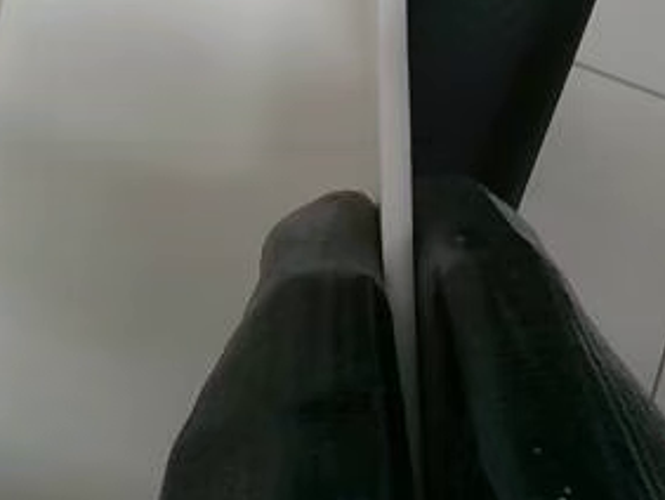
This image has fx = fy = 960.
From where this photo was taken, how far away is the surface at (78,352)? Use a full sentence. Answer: The surface at (78,352) lies at roughly 5.6 inches from the camera.
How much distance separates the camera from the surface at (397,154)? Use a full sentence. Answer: The camera is separated from the surface at (397,154) by 3.5 inches.
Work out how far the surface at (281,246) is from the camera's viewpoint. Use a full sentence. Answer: In this image, the depth of the surface at (281,246) is roughly 3.3 inches.
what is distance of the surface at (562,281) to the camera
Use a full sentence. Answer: The distance between the lens and the surface at (562,281) is 2.9 inches.
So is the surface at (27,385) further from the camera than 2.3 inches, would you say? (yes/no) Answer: Yes.
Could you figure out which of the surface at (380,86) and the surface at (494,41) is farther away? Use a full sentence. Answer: Comparing the surface at (494,41) and the surface at (380,86), the more distant object is the surface at (494,41).
